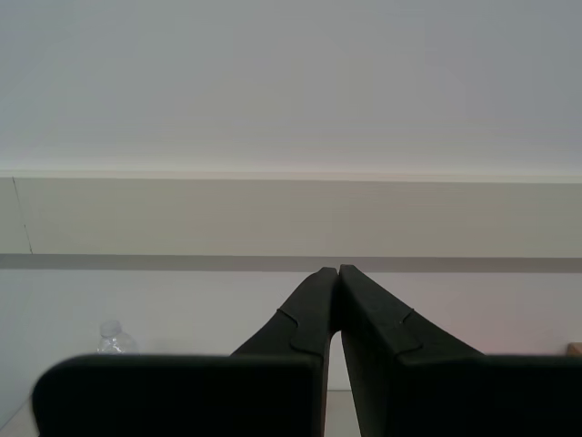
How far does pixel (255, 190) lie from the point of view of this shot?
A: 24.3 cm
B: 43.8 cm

B

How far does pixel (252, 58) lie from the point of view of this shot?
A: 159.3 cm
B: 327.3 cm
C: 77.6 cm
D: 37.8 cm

D

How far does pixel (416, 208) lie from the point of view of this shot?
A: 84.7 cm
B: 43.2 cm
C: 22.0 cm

B

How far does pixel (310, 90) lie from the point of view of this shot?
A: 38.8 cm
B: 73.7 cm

A

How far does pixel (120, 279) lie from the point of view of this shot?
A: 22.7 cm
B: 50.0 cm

B

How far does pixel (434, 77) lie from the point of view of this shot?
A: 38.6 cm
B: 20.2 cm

A

